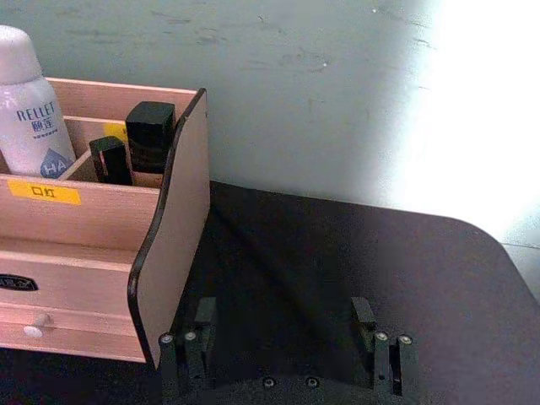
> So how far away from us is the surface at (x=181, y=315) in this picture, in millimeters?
Depth: 270 millimeters.
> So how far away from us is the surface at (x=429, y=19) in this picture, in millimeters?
Depth: 302 millimeters.
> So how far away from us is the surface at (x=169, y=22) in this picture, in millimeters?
Depth: 329 millimeters.
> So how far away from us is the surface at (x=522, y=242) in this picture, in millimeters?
Depth: 444 millimeters.
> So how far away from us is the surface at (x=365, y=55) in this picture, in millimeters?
Depth: 325 millimeters.
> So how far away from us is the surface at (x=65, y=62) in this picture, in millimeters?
Depth: 368 millimeters.
